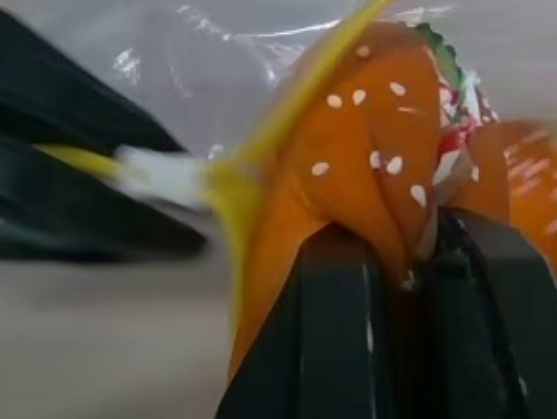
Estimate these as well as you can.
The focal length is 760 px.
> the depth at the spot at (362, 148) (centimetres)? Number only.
8.7
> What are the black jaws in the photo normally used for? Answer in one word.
Gripping
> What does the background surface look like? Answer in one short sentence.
It is a plain, pale greyish surface.
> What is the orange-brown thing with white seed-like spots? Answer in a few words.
A soft item with a burger design
